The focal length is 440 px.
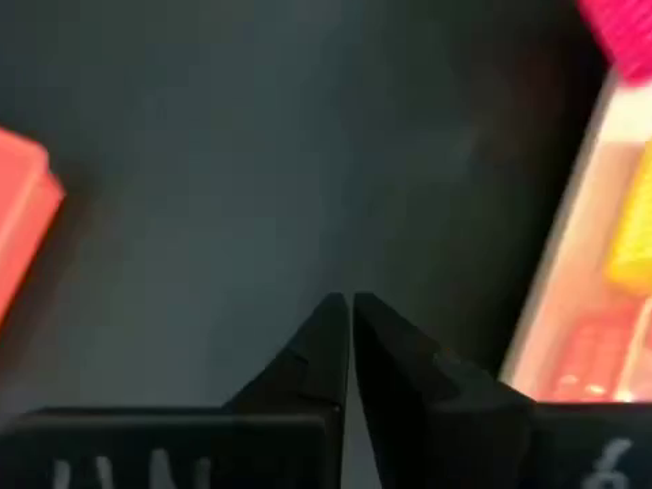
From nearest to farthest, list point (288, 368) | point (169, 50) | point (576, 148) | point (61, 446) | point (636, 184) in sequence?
point (61, 446) → point (288, 368) → point (636, 184) → point (169, 50) → point (576, 148)

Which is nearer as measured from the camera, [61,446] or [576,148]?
[61,446]

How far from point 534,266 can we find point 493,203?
0.05m

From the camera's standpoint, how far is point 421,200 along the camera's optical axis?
0.951ft

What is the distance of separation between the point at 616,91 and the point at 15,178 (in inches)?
14.09

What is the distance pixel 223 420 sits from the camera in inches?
1.38

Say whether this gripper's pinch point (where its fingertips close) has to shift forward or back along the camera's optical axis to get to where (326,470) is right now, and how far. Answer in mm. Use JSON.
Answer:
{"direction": "back", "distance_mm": 73}

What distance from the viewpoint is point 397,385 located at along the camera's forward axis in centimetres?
7.3

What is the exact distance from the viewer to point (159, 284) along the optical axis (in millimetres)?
264

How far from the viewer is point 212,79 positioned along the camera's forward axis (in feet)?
0.92

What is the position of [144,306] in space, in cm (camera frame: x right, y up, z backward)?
(-10.8, -3.7, -26.1)

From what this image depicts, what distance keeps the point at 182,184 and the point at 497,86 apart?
0.720 feet

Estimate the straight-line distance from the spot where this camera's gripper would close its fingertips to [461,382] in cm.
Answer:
4.5

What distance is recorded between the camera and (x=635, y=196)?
0.24 m

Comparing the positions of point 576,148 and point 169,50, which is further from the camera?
point 576,148

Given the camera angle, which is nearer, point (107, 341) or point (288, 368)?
point (288, 368)

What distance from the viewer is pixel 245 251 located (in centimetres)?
27.2

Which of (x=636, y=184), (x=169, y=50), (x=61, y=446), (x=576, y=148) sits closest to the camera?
(x=61, y=446)

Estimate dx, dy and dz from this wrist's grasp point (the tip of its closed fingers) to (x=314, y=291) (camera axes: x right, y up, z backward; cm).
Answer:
(-1.5, -1.0, -16.6)

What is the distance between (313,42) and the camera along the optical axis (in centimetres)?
29.1

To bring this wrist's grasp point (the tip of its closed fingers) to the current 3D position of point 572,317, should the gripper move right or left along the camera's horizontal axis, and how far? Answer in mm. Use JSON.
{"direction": "right", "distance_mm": 128}

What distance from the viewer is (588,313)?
0.784 feet

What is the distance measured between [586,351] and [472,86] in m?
0.18

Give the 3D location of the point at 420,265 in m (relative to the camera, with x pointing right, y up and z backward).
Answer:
(0.060, -0.013, -0.286)

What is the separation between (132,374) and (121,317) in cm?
3.4

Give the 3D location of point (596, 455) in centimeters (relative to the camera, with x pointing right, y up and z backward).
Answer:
(2.3, -1.8, -3.7)

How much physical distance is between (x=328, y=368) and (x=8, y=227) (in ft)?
0.69
